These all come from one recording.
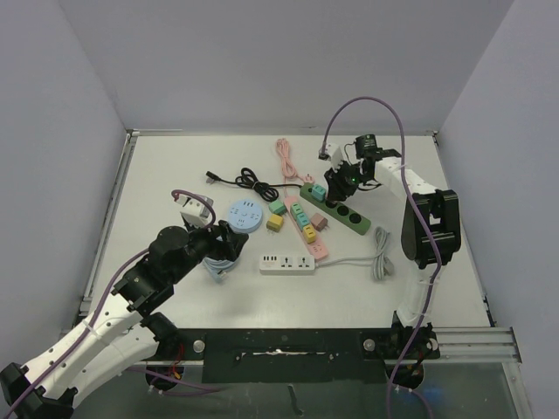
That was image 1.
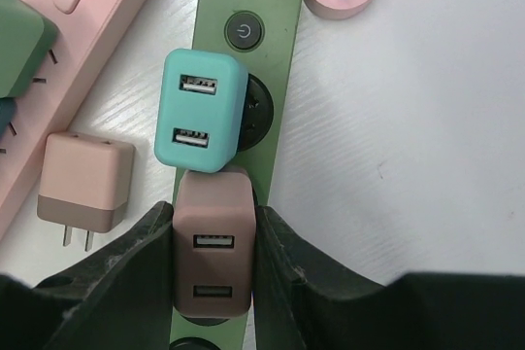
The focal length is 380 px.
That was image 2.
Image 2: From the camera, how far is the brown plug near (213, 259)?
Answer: About 4.6 inches.
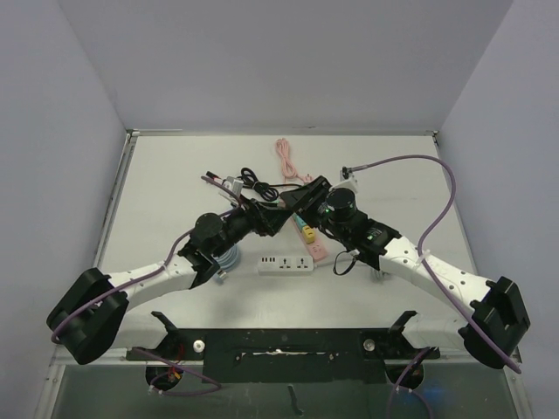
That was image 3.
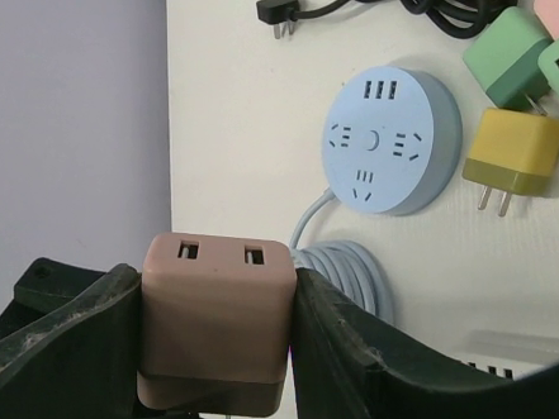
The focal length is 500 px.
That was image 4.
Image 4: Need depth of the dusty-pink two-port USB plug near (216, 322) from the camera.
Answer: Its depth is about 4.8 inches.
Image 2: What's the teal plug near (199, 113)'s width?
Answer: Around 1.2 inches across.
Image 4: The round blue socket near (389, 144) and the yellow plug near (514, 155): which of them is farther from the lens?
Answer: Looks like the round blue socket.
